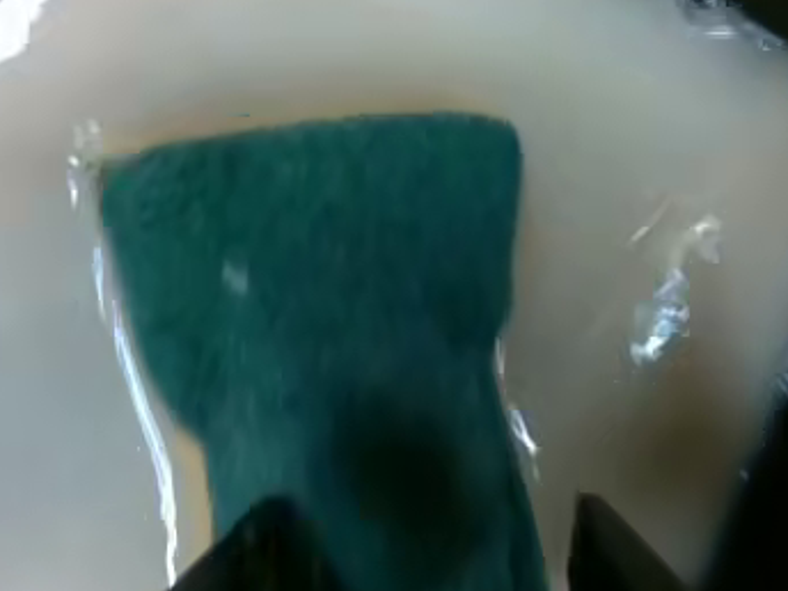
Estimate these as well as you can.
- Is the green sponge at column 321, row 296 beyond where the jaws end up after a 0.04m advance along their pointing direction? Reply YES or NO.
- NO.
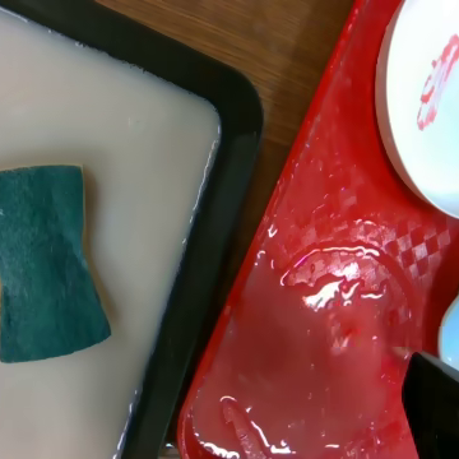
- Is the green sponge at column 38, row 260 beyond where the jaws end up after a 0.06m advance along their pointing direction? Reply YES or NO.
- YES.
